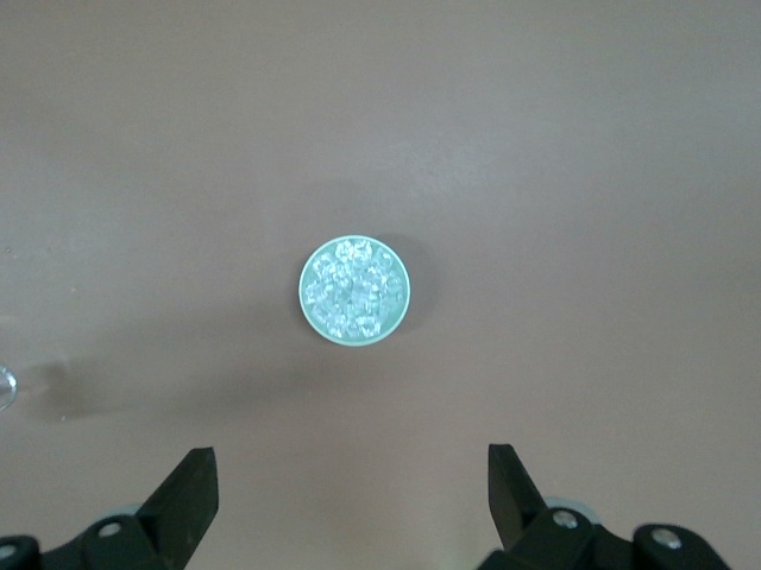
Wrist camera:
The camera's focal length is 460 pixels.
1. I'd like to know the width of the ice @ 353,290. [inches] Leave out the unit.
4.5
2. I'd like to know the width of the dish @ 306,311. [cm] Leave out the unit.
13.6
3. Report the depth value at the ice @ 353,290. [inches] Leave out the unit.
22.7
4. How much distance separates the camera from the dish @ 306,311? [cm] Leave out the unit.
56.4
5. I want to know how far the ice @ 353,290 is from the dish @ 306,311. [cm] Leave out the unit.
6.4
